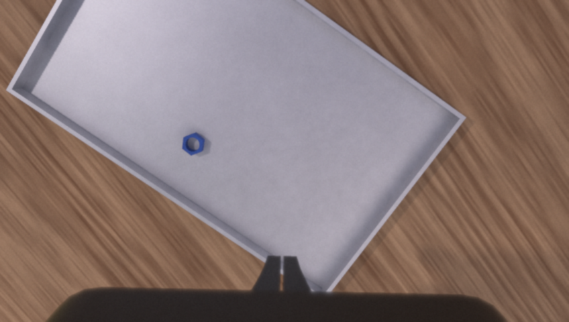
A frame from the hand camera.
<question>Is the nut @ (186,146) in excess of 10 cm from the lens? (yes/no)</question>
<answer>Yes</answer>
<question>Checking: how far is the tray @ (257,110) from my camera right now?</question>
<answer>23.4 cm</answer>
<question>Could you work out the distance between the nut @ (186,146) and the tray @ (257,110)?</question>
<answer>3.9 cm</answer>
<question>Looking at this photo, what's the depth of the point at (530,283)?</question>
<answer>24.9 cm</answer>
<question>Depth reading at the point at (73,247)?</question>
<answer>25.4 cm</answer>
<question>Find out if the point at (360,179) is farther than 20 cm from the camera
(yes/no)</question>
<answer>Yes</answer>
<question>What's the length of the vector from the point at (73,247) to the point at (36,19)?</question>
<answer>11.6 cm</answer>
